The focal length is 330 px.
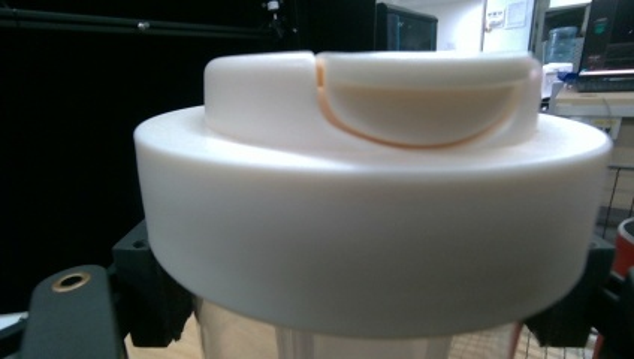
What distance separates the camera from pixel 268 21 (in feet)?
4.362

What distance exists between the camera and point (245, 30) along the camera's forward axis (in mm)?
1248

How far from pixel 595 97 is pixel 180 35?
1.515 m

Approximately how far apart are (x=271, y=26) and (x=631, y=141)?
4.636 feet

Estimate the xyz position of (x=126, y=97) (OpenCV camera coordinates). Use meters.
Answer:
(-0.579, -0.248, 0.985)

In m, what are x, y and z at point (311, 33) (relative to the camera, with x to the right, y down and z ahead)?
(-0.020, -0.625, 1.393)

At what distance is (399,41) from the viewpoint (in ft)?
4.797

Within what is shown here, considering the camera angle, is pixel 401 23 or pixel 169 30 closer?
pixel 169 30

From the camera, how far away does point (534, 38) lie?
3966 millimetres

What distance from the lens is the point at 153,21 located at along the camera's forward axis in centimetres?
97.5

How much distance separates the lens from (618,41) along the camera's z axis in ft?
4.621

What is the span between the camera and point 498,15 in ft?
13.394

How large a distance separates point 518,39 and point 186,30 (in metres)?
4.395

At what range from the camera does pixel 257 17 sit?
1.300 m

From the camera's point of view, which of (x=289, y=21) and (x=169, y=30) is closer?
(x=169, y=30)

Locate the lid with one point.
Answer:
(374,180)

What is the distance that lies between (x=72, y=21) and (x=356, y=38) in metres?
0.927
